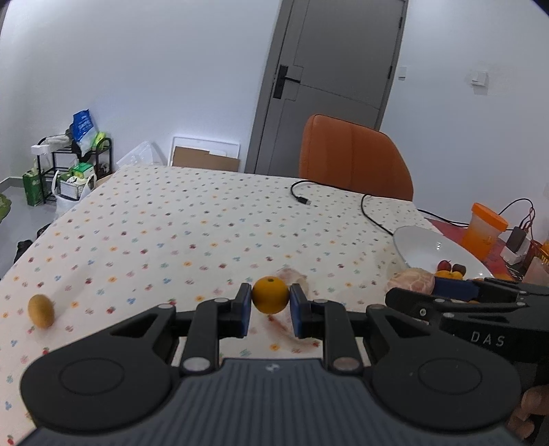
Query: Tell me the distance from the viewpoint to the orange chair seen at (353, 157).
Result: 29.6 inches
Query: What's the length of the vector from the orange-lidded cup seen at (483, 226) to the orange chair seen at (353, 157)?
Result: 17.7 inches
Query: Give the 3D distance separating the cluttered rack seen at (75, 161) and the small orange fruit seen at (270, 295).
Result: 76.1 inches
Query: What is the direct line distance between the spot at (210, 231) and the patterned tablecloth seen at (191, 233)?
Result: 1.0 inches
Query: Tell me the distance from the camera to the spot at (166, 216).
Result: 13.1 inches
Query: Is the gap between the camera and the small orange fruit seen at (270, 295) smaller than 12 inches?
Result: Yes
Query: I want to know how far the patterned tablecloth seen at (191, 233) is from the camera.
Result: 12.3 inches
